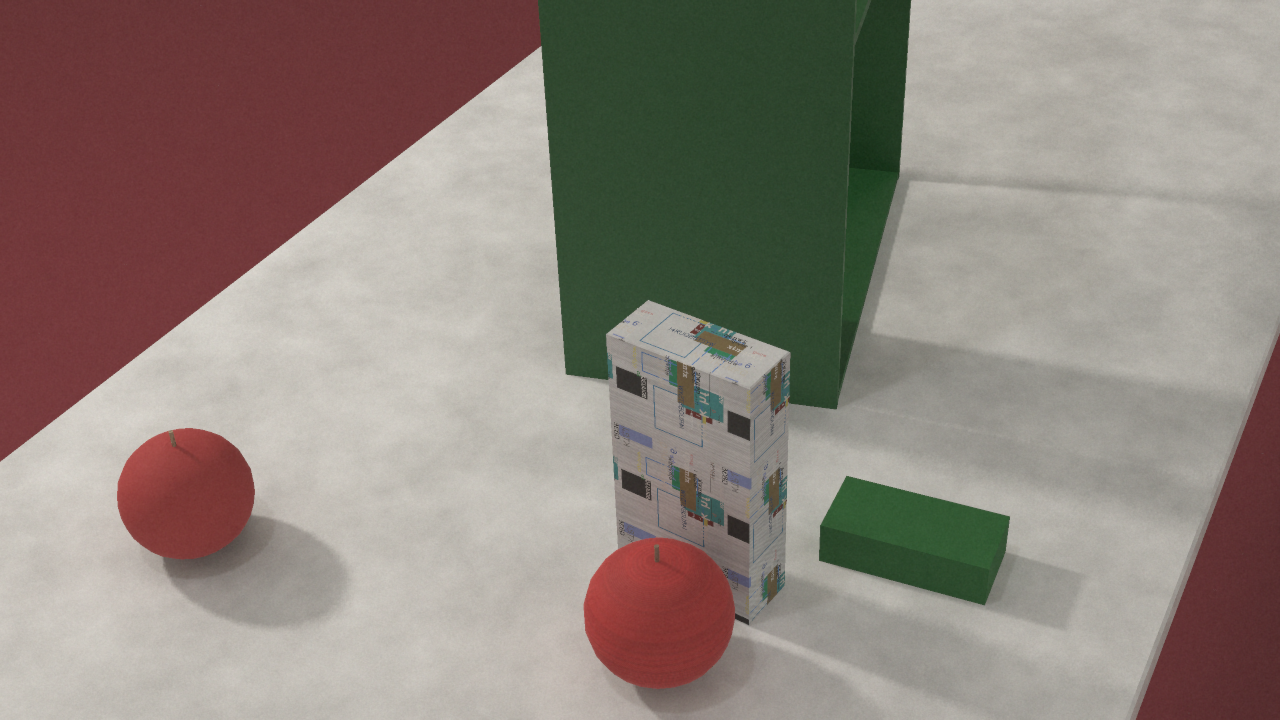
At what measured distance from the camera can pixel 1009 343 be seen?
1.104 metres

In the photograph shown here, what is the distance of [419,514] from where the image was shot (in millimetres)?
982

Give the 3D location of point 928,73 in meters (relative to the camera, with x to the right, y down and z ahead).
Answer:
(0.253, -0.251, 1.437)

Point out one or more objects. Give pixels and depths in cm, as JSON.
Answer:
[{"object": "block", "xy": [914, 539], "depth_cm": 90.9}]

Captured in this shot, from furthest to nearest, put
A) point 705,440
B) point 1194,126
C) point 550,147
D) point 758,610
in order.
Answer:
1. point 1194,126
2. point 550,147
3. point 758,610
4. point 705,440

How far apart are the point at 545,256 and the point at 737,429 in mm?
423

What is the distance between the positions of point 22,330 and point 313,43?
3.245ft

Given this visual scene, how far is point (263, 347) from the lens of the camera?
1.130 meters

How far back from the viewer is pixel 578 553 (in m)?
0.949

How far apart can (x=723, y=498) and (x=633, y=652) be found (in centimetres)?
9.4

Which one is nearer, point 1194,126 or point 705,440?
point 705,440

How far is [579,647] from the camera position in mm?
888

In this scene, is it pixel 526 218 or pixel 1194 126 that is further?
pixel 1194 126

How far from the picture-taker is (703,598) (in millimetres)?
827

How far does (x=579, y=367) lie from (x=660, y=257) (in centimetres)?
11.0

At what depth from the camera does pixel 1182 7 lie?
5.022 feet

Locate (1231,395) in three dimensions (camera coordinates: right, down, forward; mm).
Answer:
(378, 23, 1049)

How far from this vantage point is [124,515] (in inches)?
36.46
